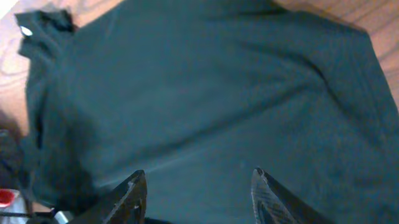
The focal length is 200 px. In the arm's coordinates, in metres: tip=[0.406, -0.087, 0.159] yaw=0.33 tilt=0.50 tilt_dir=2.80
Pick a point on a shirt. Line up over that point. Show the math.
Shirt: at (206, 93)
Spot straight below the gripper: (252, 123)
Offset right in the picture: about -0.062 m
Offset up in the picture: about 0.036 m
Picture right, in the arm's axes = (cos(yaw), sin(yaw)) = (cos(0.33), sin(0.33)) = (0.946, 0.324)
Picture up, in the arm's axes = (-sin(yaw), cos(yaw)) = (-0.324, 0.946)
Move = offset right * picture right + offset up * picture up = -0.062 * (0.946, 0.324) + 0.036 * (-0.324, 0.946) = (-0.070, 0.014) m
New position = tip + move = (0.406, -0.087) + (-0.070, 0.014) = (0.336, -0.073) m
Distance to move = sqrt((-0.070)^2 + 0.014^2) = 0.071 m
Lined up to begin with (within 0.02 m)? 0.071 >= 0.02, so no
